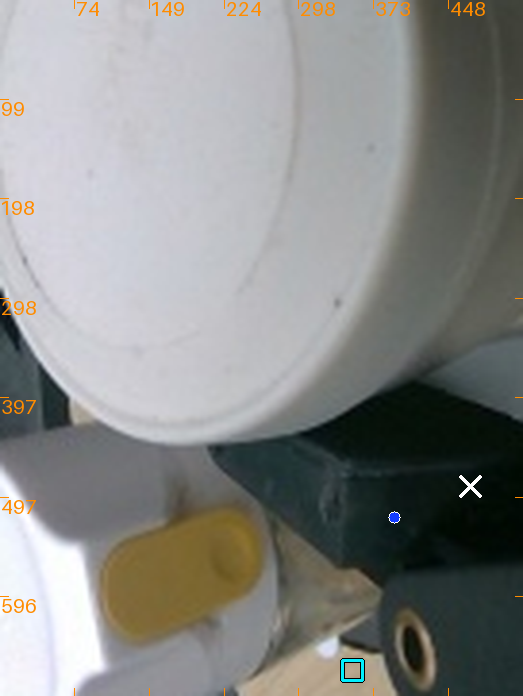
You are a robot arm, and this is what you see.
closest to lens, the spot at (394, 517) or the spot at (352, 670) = spot at (394, 517)
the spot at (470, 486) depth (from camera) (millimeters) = 73
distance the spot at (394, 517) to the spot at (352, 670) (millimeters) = 376
